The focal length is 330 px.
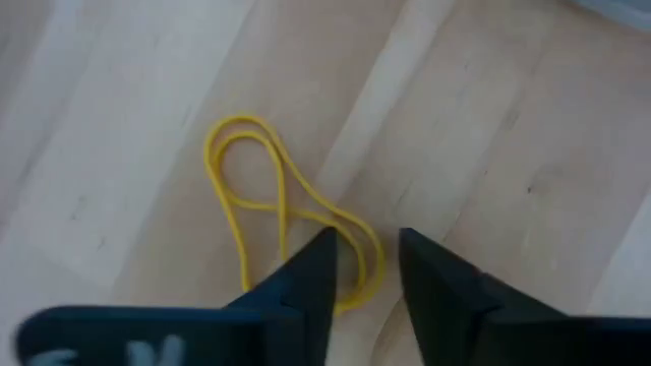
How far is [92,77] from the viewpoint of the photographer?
0.12 metres

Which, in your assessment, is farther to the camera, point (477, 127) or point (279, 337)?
point (477, 127)

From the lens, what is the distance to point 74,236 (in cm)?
11.6

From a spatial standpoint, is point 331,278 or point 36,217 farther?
point 36,217

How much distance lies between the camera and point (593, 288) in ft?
0.33

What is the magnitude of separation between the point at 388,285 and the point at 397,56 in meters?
0.07

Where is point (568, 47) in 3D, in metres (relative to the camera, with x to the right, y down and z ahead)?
(0.076, -0.044, 0.103)

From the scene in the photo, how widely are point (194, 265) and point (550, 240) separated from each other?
11.6 cm

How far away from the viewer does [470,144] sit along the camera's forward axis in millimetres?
105

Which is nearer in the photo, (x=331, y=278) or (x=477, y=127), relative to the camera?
(x=331, y=278)

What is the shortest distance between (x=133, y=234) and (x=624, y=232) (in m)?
0.16

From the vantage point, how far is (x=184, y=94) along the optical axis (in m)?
0.11

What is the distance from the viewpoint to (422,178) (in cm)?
10.6

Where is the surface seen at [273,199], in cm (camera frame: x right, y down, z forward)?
(-1.8, 0.4, 11.0)

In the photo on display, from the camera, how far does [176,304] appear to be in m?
0.11

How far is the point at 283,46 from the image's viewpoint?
110 mm

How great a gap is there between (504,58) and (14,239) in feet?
0.59
